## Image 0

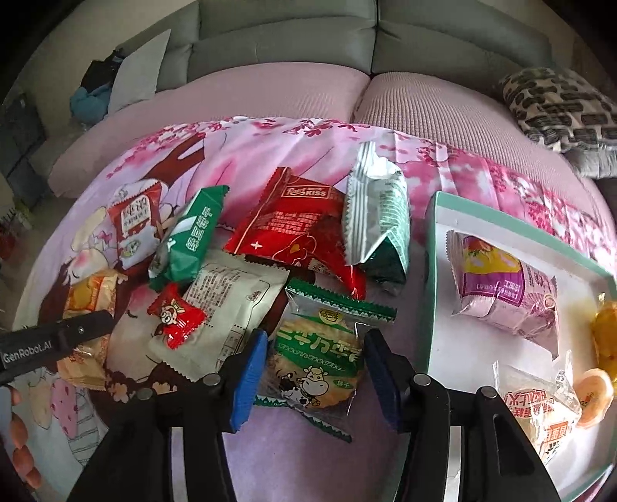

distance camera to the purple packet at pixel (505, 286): 3.9 inches
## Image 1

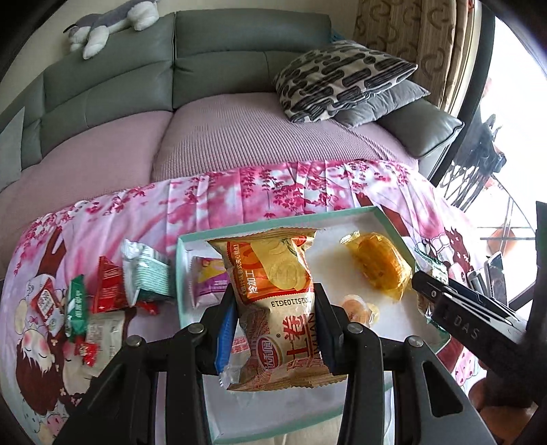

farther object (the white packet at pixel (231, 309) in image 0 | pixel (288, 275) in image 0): pixel (288, 275) in image 0
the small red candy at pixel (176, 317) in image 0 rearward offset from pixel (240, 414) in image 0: 1.7 inches
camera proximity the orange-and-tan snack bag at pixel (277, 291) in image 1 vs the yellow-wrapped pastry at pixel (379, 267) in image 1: the orange-and-tan snack bag
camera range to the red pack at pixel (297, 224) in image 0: 4.8 inches
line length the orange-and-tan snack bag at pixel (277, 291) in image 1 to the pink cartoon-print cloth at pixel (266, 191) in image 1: 10.1 inches
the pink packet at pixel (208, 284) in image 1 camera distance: 7.7 inches
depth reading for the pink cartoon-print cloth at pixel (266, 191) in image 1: 13.2 inches
